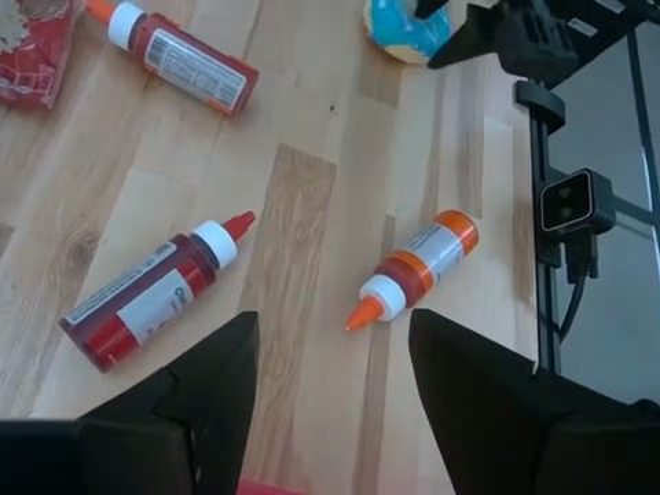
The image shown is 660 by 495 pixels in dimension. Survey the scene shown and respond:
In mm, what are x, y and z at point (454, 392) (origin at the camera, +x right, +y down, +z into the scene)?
(23, 27, 84)

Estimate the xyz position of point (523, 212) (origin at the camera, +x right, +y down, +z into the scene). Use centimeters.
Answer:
(16.7, -3.0, 39.9)

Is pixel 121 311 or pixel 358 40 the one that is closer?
pixel 121 311

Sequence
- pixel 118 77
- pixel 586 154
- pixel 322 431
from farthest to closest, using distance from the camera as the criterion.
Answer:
pixel 586 154 > pixel 118 77 > pixel 322 431

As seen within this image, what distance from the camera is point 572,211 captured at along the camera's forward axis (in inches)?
14.48

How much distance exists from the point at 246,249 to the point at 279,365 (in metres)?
0.075

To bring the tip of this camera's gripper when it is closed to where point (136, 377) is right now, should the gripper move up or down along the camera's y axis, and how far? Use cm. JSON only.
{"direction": "down", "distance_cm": 5.0}

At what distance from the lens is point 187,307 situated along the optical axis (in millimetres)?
257

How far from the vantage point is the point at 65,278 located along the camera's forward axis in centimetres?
23.5

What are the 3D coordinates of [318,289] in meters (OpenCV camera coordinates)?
(-0.008, 0.028, 0.295)

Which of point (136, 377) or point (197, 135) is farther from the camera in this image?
point (197, 135)

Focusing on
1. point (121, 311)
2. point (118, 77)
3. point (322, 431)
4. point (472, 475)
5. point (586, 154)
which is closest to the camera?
point (472, 475)

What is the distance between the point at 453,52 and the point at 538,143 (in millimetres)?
145

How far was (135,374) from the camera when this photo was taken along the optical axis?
233mm

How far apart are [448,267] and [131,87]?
24.6cm

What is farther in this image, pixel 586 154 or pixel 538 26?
pixel 586 154

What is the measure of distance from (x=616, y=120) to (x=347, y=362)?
7.957 feet

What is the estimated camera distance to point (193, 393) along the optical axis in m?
0.063

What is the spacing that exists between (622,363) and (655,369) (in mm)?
168

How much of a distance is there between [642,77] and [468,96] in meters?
2.621

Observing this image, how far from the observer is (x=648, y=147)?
2213 millimetres

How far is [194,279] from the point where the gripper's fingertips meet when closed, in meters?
0.145

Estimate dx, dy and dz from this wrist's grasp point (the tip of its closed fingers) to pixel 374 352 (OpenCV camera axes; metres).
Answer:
(0.026, 0.049, 0.186)

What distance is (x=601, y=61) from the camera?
2329 mm

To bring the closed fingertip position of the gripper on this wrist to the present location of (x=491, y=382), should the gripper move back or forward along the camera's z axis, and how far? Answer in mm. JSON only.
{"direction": "back", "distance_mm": 38}

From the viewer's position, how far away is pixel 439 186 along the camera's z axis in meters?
0.369

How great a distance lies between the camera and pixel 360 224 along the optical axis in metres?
0.326
